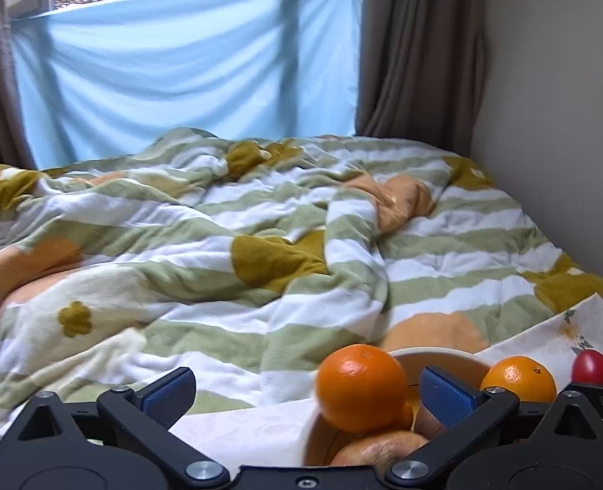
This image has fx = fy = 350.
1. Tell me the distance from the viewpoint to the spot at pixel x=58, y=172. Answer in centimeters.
approx. 91.0 centimeters
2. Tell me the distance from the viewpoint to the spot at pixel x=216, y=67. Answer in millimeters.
approx. 1120 millimeters
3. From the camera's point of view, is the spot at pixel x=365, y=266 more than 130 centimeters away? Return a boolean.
false
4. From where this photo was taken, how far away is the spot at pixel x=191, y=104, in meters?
approx. 1.174 meters
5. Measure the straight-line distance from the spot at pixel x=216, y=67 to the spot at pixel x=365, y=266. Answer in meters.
approx. 0.976 meters
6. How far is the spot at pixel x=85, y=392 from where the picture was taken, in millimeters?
approx. 416 millimeters
